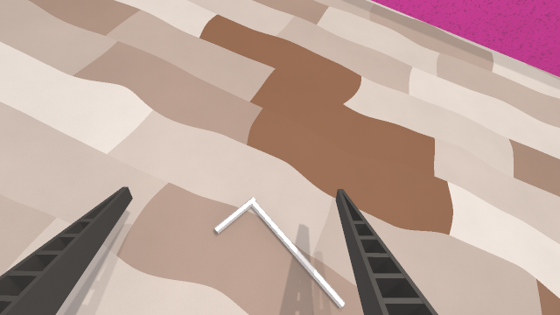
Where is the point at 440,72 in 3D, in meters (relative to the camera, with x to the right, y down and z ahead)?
(0.158, -0.084, 0.237)

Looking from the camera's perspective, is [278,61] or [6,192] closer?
[6,192]

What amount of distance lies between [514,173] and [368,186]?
0.128 meters

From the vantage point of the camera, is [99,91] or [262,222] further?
[99,91]

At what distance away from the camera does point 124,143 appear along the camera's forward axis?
151 mm

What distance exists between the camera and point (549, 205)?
181mm

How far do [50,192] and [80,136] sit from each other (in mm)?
36

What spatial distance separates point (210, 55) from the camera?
199mm

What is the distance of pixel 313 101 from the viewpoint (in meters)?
0.192

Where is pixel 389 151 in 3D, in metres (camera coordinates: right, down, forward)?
(0.082, -0.004, 0.181)

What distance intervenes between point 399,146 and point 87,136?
213 millimetres

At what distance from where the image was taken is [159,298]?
4.59 inches

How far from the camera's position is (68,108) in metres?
0.156

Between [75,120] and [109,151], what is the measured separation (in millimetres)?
33

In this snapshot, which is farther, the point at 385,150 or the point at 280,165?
the point at 385,150

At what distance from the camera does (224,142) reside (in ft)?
0.534

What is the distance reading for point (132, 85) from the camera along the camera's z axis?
173mm

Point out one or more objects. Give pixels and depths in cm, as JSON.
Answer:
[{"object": "hex key", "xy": [285, 241], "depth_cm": 13.5}]
